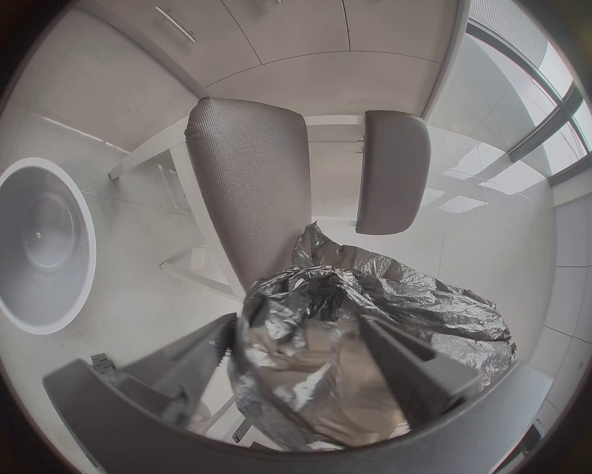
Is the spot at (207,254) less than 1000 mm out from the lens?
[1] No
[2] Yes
2
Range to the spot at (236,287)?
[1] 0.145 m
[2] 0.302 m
2
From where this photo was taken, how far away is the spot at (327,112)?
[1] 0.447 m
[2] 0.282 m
1
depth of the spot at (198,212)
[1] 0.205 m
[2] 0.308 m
1
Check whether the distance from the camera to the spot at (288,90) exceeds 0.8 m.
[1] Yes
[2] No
2
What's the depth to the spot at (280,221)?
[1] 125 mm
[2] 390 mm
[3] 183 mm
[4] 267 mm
4
